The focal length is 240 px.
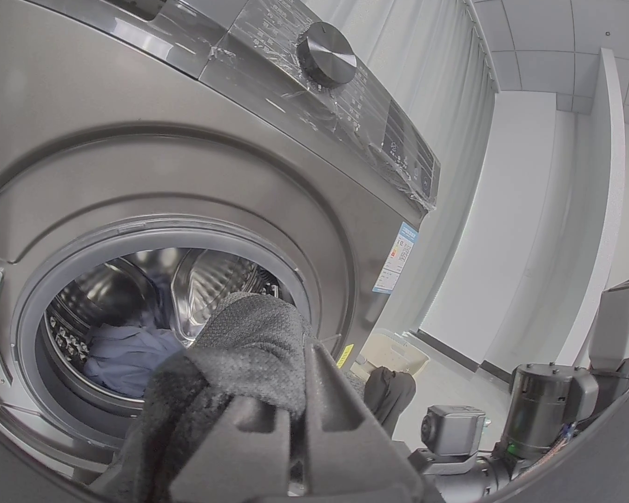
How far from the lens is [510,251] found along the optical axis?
1918 millimetres

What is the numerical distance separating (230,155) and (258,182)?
34mm

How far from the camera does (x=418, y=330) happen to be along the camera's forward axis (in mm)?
2347

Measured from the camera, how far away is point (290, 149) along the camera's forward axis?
188 millimetres

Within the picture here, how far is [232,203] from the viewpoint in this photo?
0.618 ft

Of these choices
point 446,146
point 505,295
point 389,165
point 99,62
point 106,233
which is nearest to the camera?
point 99,62

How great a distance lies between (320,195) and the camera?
0.751ft

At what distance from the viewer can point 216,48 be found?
0.386 ft

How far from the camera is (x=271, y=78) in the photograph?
0.149 metres

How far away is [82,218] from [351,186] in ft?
0.781

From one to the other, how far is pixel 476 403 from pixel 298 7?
6.696ft

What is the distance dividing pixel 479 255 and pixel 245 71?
255.3cm

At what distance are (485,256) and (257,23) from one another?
2.561 metres

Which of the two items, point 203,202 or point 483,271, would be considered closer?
point 203,202

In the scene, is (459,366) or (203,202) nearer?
(203,202)

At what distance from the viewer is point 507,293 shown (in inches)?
74.03

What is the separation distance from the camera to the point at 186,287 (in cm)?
46.9

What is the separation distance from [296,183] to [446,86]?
70.65 inches

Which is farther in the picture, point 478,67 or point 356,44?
point 478,67

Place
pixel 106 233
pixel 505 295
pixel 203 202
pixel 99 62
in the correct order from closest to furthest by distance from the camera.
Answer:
pixel 99 62 < pixel 106 233 < pixel 203 202 < pixel 505 295

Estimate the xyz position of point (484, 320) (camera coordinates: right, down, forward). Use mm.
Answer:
(1540, 668, 1968)

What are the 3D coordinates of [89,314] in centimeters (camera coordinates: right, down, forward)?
(-44.7, 14.9, 36.6)

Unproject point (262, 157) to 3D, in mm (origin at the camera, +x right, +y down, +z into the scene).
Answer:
(-41, -75, 182)
